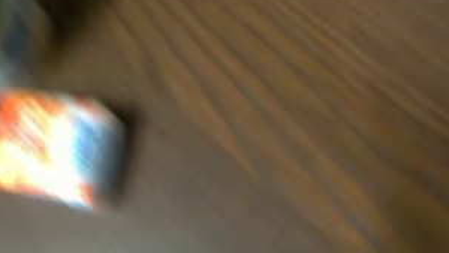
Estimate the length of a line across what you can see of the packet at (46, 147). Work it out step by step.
Real span ≈ 5.7 cm
Edge pixels: (36, 195), (58, 94)
Apparent span = √((58 - 36)² + (195 - 94)²) = 103 px
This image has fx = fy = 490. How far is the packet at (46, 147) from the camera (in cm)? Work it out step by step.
Distance from the camera = focal length · real span / apparent span = 490 · 5.7 / 103 = 27.1 cm
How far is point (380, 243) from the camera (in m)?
0.236
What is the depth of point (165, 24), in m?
0.296
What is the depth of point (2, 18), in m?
0.265
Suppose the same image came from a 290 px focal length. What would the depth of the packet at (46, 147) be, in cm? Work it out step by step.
Distance from the camera = focal length · real span / apparent span = 290 · 5.7 / 103 = 16.0 cm
